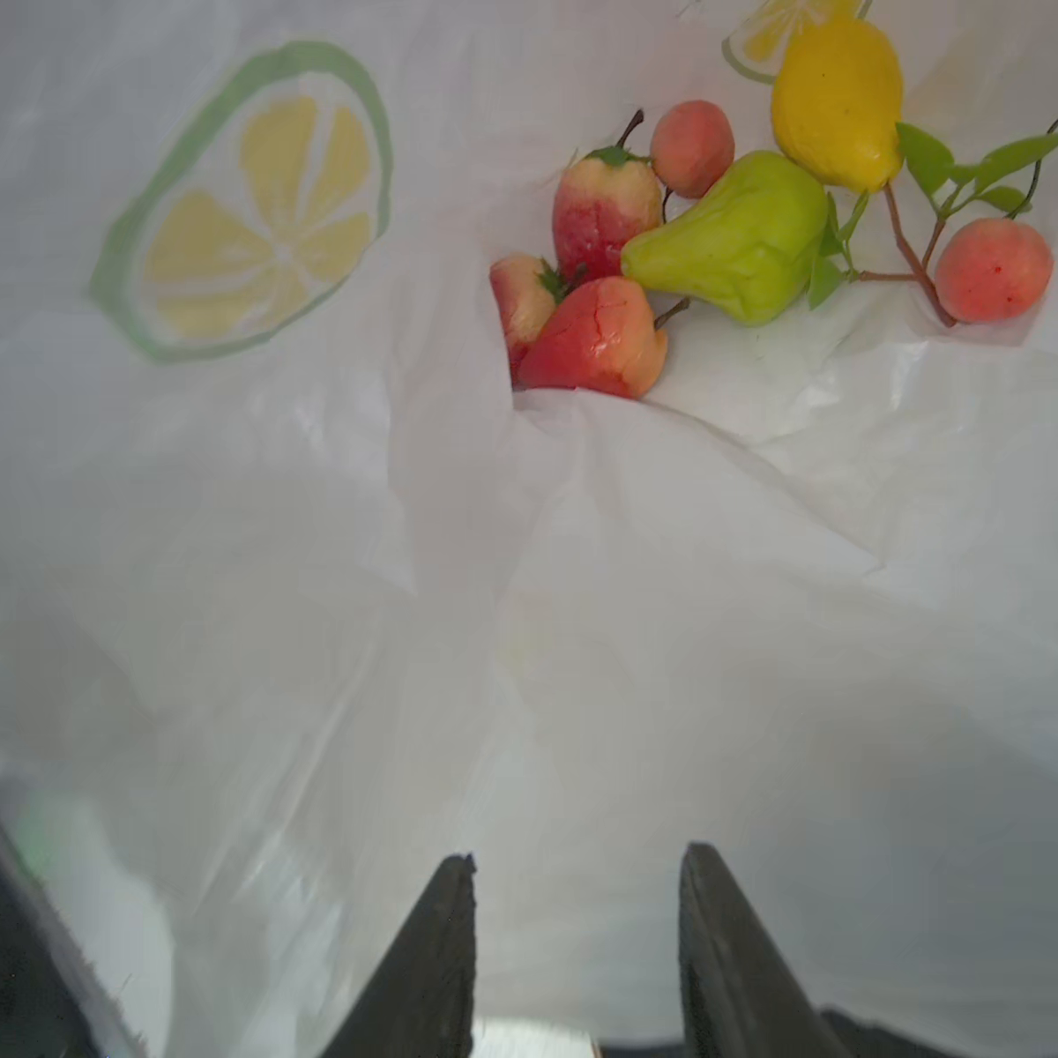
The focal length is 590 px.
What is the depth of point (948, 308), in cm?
25.6
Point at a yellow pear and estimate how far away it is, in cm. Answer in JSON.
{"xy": [840, 91], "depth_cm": 23.0}
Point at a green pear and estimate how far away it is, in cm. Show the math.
Pixel: (739, 239)
Endpoints: (700, 200), (784, 311)
Apparent size = sqrt((784 - 700)**2 + (311 - 200)**2) = 139 px
Real size ~ 5.8 cm
Depth = focal length * real size / apparent size = 590 * 5.8 / 139 = 24.6 cm
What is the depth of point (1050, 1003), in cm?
17.6
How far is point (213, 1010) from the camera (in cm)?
23.9
